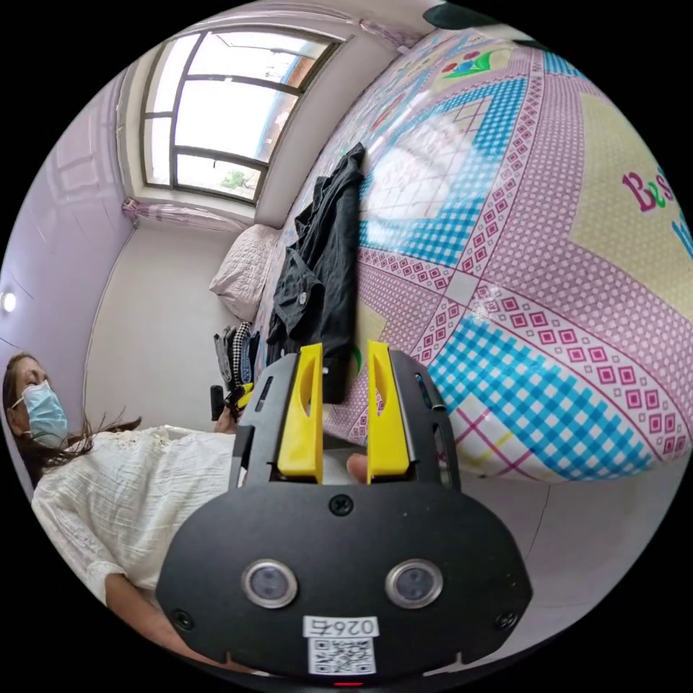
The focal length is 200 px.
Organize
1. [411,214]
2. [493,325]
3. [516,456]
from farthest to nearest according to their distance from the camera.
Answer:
[411,214], [493,325], [516,456]

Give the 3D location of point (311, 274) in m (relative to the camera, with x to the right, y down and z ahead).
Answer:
(-0.061, -0.139, 0.341)

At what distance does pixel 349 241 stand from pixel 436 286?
6.63 inches

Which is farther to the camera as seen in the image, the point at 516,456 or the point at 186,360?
the point at 186,360

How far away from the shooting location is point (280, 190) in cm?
177.5

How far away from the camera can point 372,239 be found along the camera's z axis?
0.781 ft

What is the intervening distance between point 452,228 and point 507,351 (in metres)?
0.104

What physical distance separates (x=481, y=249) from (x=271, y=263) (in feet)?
7.735

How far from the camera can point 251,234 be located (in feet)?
6.988

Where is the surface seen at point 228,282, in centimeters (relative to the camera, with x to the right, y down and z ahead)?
(-134.9, -81.7, 204.9)

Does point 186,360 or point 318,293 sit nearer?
point 318,293

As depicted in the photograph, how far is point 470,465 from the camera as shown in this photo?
0.341 ft

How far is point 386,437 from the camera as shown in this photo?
0.071 m

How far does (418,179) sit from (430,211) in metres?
0.065

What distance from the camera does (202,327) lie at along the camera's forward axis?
2.210 meters

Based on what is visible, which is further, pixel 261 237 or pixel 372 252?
pixel 261 237

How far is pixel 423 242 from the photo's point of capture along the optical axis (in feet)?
0.527

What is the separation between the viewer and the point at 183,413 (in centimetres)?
203.9

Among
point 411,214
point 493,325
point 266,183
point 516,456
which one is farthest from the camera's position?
point 266,183

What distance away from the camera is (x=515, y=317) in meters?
0.096

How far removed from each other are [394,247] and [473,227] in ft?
0.302

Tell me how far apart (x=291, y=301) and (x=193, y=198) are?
114.39 inches

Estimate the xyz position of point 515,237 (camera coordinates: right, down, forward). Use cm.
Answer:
(10.5, -7.2, 8.8)
